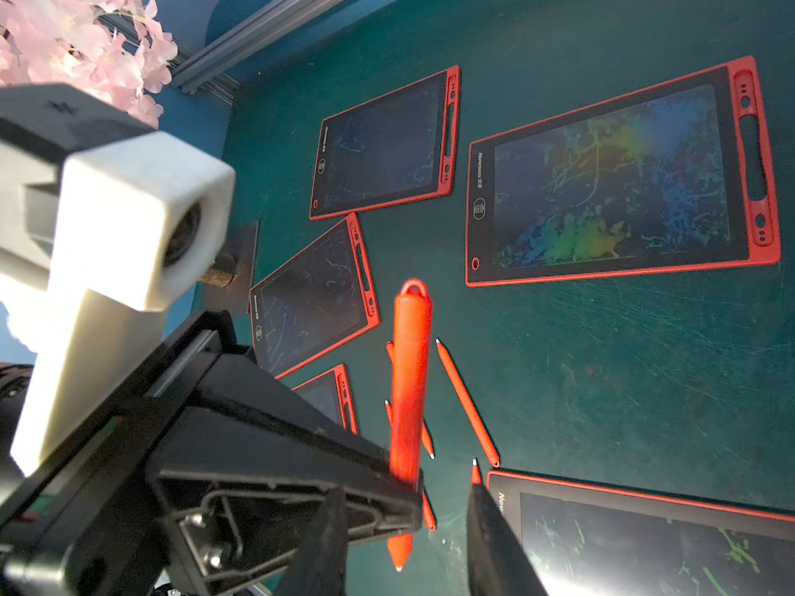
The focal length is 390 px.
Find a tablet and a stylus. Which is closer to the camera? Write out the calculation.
Tablet: pixel (633, 184), depth ≈ 30.9 cm
Stylus: pixel (441, 350), depth ≈ 38.1 cm
Depths: 30.9 < 38.1
Answer: tablet
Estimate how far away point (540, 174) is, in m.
0.356
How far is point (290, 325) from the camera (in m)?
0.518
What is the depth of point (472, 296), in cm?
37.3
